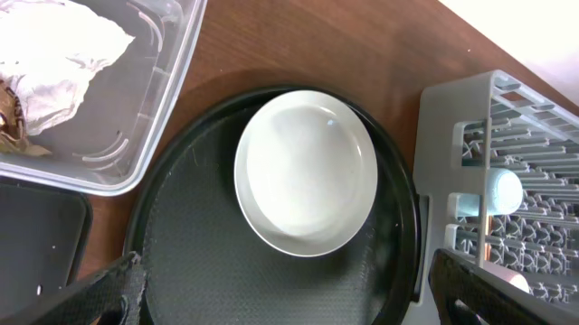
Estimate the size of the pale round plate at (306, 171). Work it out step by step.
Actual size ≈ 18.9 cm
Edge pixels: (305, 90), (305, 255)
Apparent size = 255 − 90 = 165 px
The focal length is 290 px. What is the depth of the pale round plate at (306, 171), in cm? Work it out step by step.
Depth = focal length × actual size / apparent size = 290 × 18.9 / 165 = 33.2 cm
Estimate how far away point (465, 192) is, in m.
0.368
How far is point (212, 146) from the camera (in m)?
0.303
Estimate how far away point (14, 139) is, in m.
0.201
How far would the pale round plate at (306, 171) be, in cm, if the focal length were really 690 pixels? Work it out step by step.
Depth = focal length × actual size / apparent size = 690 × 18.9 / 165 = 79.0 cm
